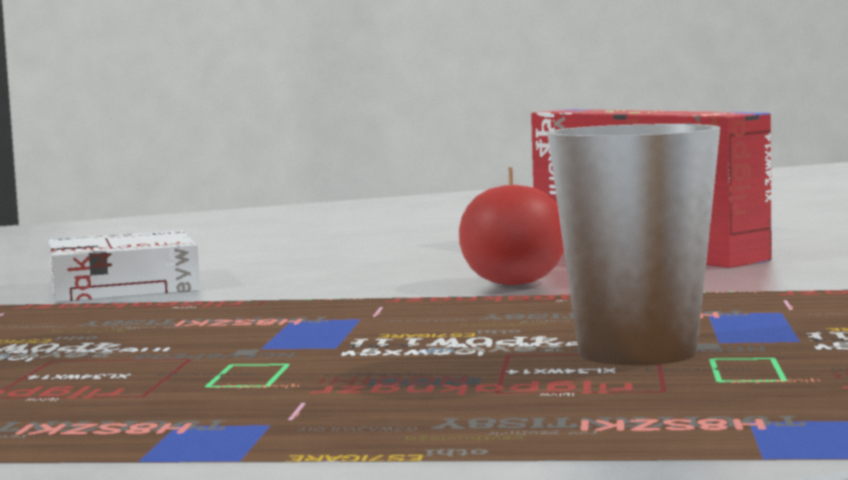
(1) How far would I have to move to get from the cup near (635,236) to the box near (123,265) in a straight line?
Solution: 35.1 cm
(2) is the point at (395,112) further away than 170 cm from cam
Solution: yes
(3) What's the z-distance of the cup near (635,236) from the camera?
Solution: 60.7 cm
